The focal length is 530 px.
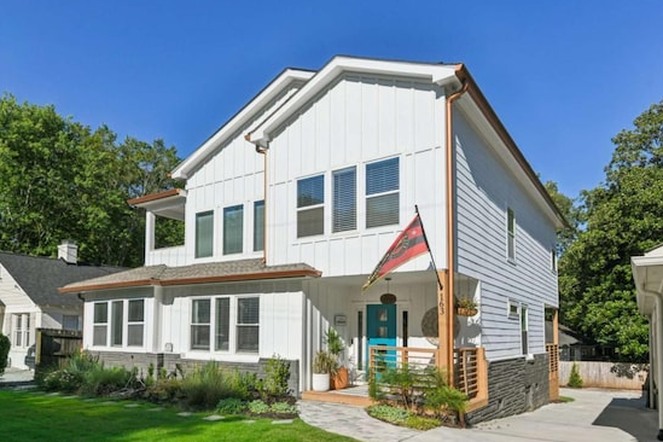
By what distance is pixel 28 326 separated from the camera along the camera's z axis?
22792mm

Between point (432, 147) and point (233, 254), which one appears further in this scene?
point (233, 254)

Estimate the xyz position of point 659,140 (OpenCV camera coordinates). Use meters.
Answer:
(16.97, -4.15, 27.95)

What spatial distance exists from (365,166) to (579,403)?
47.1 feet

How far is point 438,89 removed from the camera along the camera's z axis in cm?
1067

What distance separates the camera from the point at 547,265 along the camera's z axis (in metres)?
20.2

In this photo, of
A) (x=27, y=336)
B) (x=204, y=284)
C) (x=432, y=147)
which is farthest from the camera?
(x=27, y=336)

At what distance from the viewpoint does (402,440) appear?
8.06 metres

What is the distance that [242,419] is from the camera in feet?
30.9

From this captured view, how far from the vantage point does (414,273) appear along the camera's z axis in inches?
434

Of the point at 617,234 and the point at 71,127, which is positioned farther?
the point at 71,127

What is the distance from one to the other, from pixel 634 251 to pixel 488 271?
16584 mm

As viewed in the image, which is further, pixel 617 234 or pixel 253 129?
pixel 617 234

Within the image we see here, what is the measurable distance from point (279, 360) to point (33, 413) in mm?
4917

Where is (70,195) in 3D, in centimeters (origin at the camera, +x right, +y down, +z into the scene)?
(-1687, -168, 3419)

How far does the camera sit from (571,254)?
90.2 feet

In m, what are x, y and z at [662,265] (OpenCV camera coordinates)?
(4.42, 0.59, 7.21)

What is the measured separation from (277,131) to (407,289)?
503cm

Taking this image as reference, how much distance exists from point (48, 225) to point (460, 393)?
104 feet

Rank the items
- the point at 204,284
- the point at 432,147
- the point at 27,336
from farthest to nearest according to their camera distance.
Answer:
the point at 27,336, the point at 204,284, the point at 432,147

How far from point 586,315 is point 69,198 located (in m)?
31.0

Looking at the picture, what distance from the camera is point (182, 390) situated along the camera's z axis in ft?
37.1

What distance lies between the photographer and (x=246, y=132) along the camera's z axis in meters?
15.3
